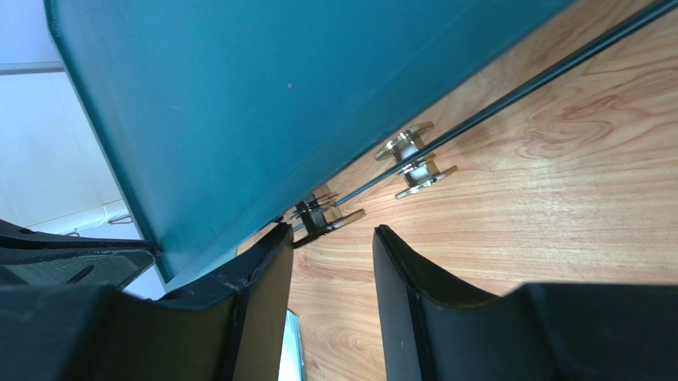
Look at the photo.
depth at the metal knob at 316,209 ... 14 cm
